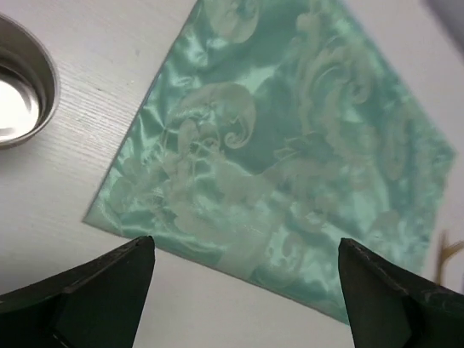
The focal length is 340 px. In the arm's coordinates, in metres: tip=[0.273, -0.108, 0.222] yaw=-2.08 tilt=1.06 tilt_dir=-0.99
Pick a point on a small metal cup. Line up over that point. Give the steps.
Small metal cup: pixel (23, 72)
Going straight down, the gripper lands at: (112, 225)
Error right in the picture ≈ -0.070 m
Error up in the picture ≈ 0.121 m
Picture right, in the arm's axes = (cos(yaw), sin(yaw)) = (cos(-2.08), sin(-2.08)) = (-0.487, -0.873)
Picture up, in the arm's axes = (-sin(yaw), cos(yaw)) = (0.873, -0.487)
Move = error right × picture right + error up × picture up = -0.070 × (-0.487, -0.873) + 0.121 × (0.873, -0.487) = (0.140, 0.002) m
New position = tip + move = (0.273, -0.108) + (0.140, 0.002) = (0.413, -0.106) m
Length of the move = √(0.140² + 0.002²) = 0.140 m
Already lined up (within 0.02 m)? 0.140 ≥ 0.02, so no
